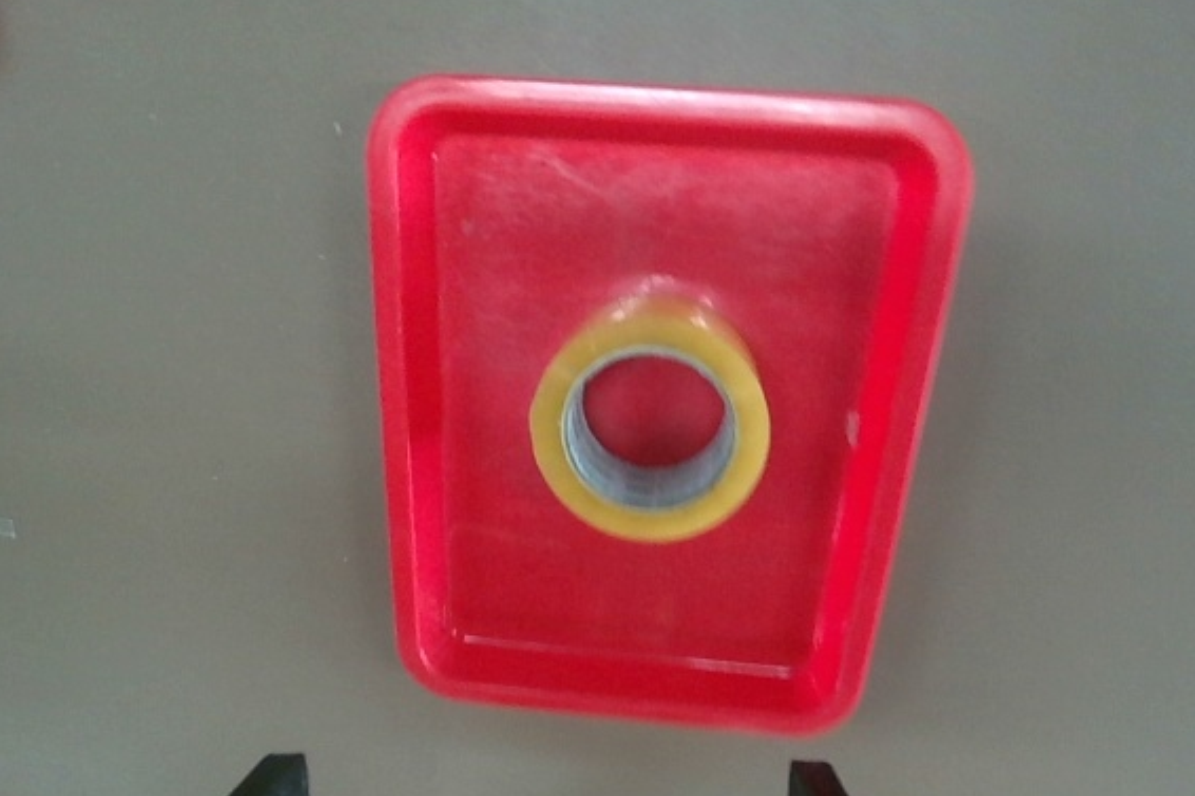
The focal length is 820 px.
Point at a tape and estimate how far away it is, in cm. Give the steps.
Location: (615, 495)
Edge pixels: (586, 325), (719, 525)
Apparent size = √((719 − 586)² + (525 − 325)²) = 240 px
True size ≈ 11.6 cm
Distance = focal length × true size ÷ apparent size = 820 × 11.6 ÷ 240 = 39.6 cm
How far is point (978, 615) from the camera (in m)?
0.46
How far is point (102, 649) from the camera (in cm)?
53.4
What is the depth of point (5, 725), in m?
0.57
